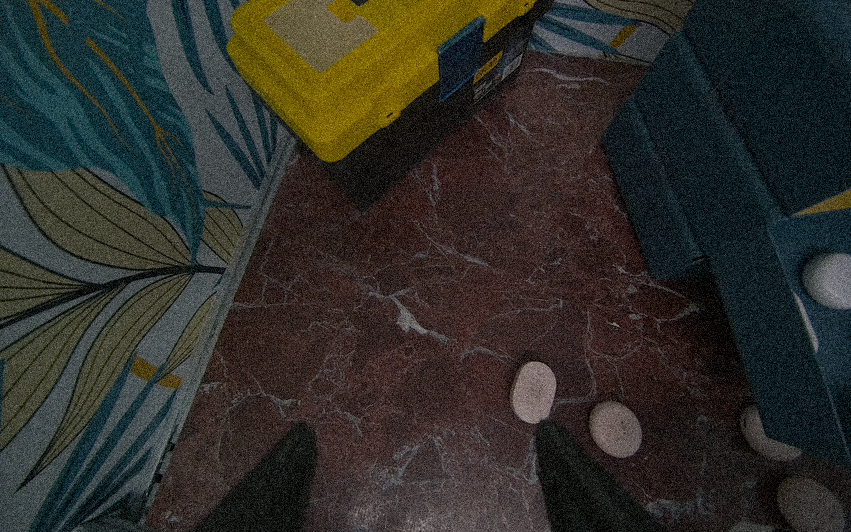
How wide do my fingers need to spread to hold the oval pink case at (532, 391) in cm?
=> 4.5
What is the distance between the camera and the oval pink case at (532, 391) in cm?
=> 31.1
